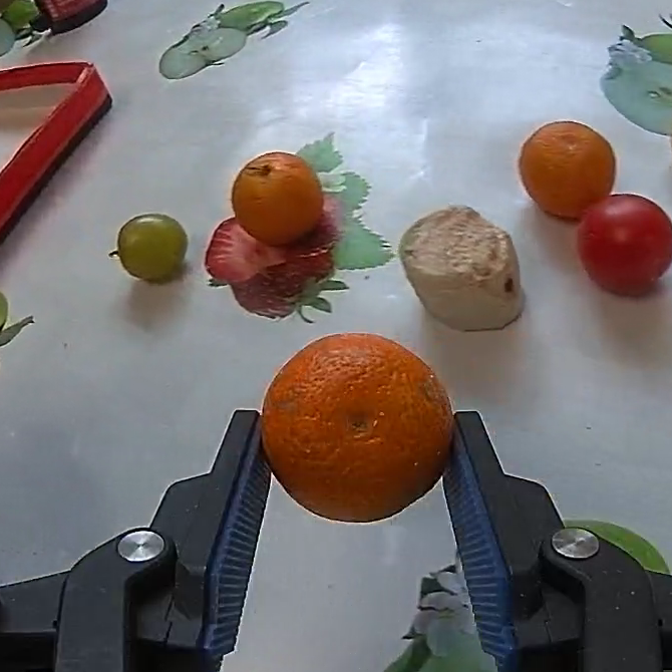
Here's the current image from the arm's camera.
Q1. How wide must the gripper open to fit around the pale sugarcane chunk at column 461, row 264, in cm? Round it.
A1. 3

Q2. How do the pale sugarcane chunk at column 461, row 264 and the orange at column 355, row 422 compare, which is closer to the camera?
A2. orange

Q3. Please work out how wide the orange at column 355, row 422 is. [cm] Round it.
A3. 3

